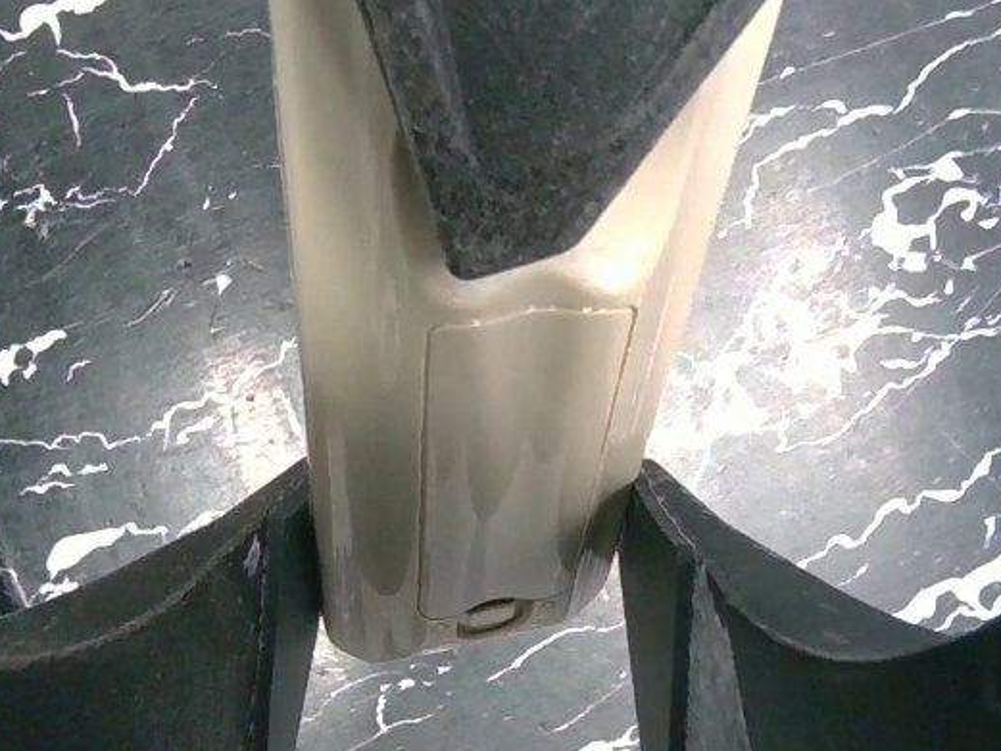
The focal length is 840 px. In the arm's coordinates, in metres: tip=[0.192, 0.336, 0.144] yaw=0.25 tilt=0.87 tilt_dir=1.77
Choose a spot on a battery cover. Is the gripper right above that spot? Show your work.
Battery cover: pixel (529, 456)
Spot straight below the gripper: (474, 475)
Gap right in the image ≈ 0.006 m
Gap up in the image ≈ 0.008 m
Image right, in the arm's axes = (cos(yaw), sin(yaw)) = (cos(0.25), sin(0.25)) = (0.969, 0.247)
Image up, in the arm's axes = (-sin(yaw), cos(yaw)) = (-0.247, 0.969)
Move = gap right × image right + gap up × image up = 0.006 × (0.969, 0.247) + 0.008 × (-0.247, 0.969) = (0.004, 0.009) m
Goal = tip + move = (0.192, 0.336) + (0.004, 0.009) = (0.196, 0.345) m
Distance to move = √(0.004² + 0.009²) = 0.010 m
Lined up (within 0.02 m)? 0.010 < 0.02, so yes
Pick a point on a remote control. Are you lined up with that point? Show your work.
Remote control: pixel (356, 292)
Spot straight below the gripper: (474, 475)
Gap right in the image ≈ -0.014 m
Gap up in the image ≈ 0.026 m
Image right, in the arm's axes = (cos(yaw), sin(yaw)) = (cos(0.25), sin(0.25)) = (0.969, 0.247)
Image up, in the arm's axes = (-sin(yaw), cos(yaw)) = (-0.247, 0.969)
Move = gap right × image right + gap up × image up = -0.014 × (0.969, 0.247) + 0.026 × (-0.247, 0.969) = (-0.020, 0.022) m
Goal = tip + move = (0.192, 0.336) + (-0.020, 0.022) = (0.172, 0.358) m
Distance to move = √((-0.020)² + 0.022²) = 0.030 m
Lined up (within 0.02 m)? 0.030 ≥ 0.02, so no
